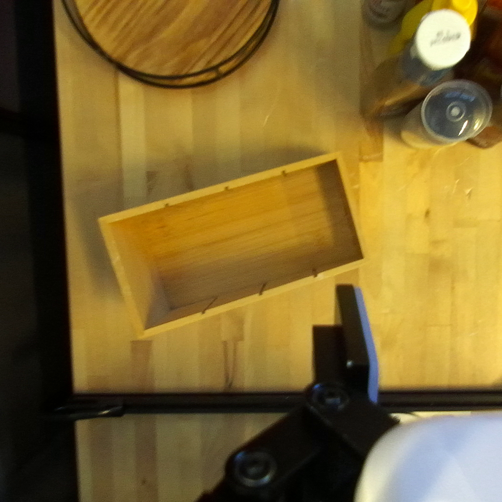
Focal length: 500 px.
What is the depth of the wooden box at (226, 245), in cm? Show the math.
Real span: about 26.4 cm
Edge pixels: (117, 278), (351, 209)
Span in pixels = sqrt((351 - 117)^2 + (278 - 209)^2) = 244 px
Depth = focal length * real span / span in pixels = 500 * 26.4 / 244 = 54.1 cm
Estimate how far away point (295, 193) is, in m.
0.590
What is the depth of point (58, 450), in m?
0.734
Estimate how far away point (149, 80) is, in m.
0.567
